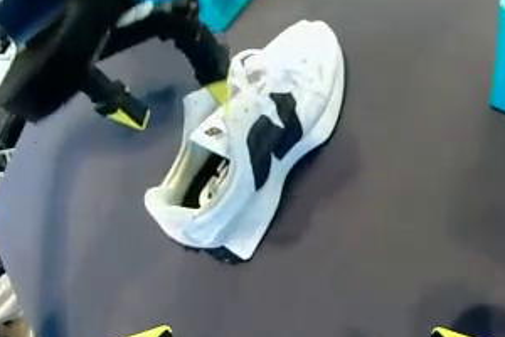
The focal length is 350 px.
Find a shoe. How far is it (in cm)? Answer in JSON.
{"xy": [214, 203], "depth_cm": 30.9}
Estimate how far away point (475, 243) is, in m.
0.296
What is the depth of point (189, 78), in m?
0.501
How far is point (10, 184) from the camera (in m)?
0.694
